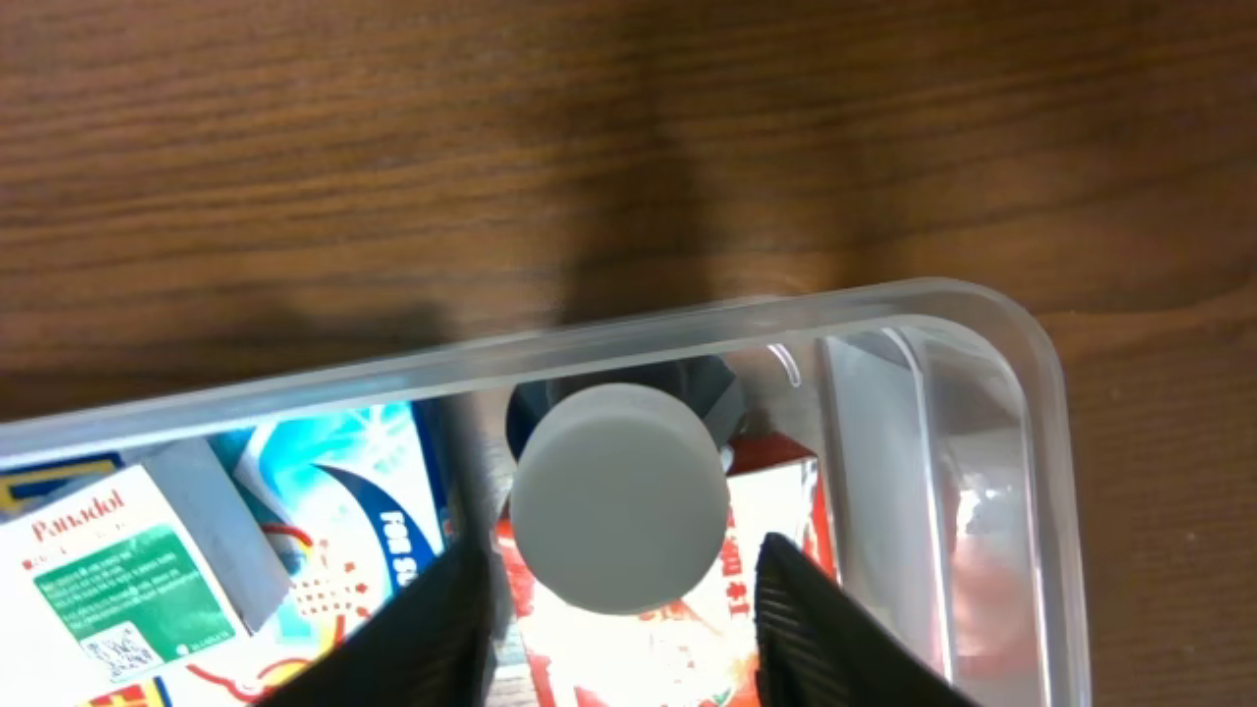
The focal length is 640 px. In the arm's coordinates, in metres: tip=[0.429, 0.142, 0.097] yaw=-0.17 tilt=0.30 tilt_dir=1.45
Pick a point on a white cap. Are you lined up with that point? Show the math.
White cap: pixel (621, 491)
Spot straight below the gripper: (621, 584)
Error right in the image ≈ -0.001 m
Error up in the image ≈ 0.016 m
Image right, in the arm's axes = (cos(yaw), sin(yaw)) = (cos(-0.17), sin(-0.17)) = (0.986, -0.169)
Image up, in the arm's axes = (-sin(yaw), cos(yaw)) = (0.169, 0.986)
Move = error right × image right + error up × image up = -0.001 × (0.986, -0.169) + 0.016 × (0.169, 0.986) = (0.002, 0.016) m
Target = tip + move = (0.429, 0.142) + (0.002, 0.016) = (0.431, 0.158) m
Distance to move = √(0.002² + 0.016²) = 0.016 m
Lined up (within 0.02 m)? 0.016 < 0.02, so yes
